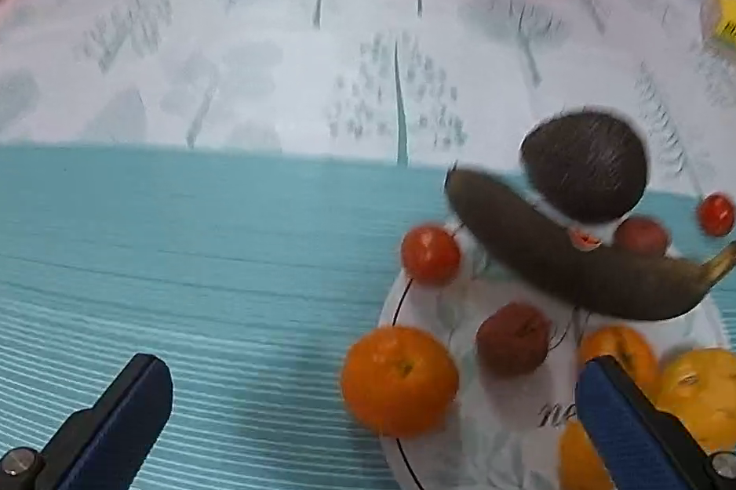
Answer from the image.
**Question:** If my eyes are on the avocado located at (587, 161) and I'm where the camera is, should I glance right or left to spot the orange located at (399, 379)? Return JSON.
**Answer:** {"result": "left"}

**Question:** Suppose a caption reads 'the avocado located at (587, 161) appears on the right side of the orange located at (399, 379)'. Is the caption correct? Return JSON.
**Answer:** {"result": "yes"}

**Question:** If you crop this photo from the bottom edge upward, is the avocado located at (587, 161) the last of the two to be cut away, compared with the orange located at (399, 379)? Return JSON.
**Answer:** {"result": "yes"}

